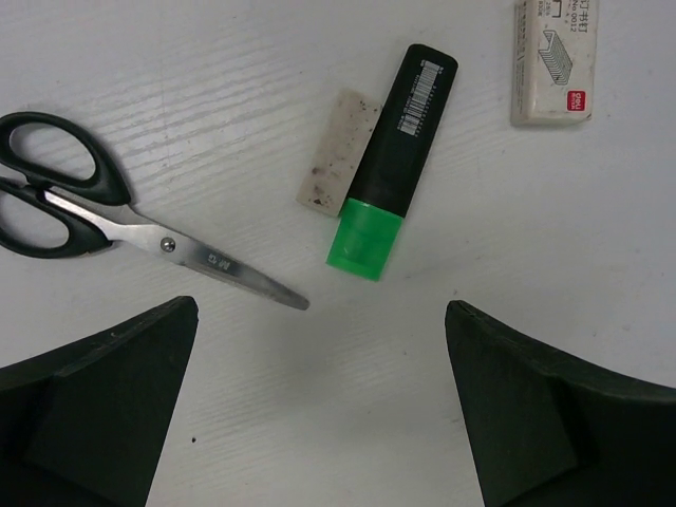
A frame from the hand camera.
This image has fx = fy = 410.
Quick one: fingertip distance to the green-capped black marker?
I'd put it at 7 centimeters.

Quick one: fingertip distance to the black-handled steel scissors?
I'd put it at 10 centimeters.

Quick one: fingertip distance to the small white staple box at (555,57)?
I'd put it at 15 centimeters.

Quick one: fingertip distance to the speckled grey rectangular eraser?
I'd put it at 7 centimeters.

